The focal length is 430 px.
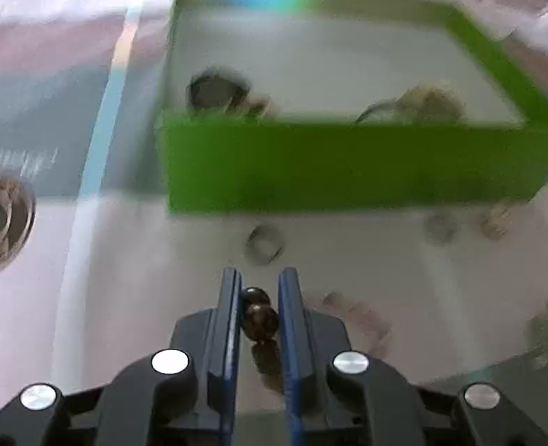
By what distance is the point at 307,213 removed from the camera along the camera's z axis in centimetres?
26.3

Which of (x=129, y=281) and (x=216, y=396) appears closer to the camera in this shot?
(x=216, y=396)

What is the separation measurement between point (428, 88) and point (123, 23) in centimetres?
31.0

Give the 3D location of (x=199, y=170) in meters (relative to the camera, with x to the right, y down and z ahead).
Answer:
(-0.039, -0.027, 0.219)

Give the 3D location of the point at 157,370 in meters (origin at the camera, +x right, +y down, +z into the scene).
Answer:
(-0.022, 0.029, 0.076)

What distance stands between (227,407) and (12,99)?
33.2 cm

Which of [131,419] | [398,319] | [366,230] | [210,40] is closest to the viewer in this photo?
[131,419]

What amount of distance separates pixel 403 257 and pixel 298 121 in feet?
0.357

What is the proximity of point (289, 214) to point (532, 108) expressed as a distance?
21.1 cm

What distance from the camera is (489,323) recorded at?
0.748 feet

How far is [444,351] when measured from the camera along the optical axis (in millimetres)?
215

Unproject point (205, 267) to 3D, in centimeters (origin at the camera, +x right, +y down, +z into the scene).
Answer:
(-3.7, 2.5, 23.1)

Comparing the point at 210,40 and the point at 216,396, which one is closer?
the point at 216,396

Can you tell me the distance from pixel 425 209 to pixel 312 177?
0.093m

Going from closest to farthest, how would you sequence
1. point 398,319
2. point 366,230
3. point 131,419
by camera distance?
point 131,419 < point 398,319 < point 366,230

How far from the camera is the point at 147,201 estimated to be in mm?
253

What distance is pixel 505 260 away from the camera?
0.850 feet

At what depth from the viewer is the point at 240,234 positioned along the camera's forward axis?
248 millimetres

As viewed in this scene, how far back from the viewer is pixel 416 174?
9.76 inches

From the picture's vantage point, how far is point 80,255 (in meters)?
0.222

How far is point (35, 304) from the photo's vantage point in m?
0.199

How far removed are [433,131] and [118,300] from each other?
19.0 centimetres

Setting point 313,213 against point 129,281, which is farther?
point 313,213
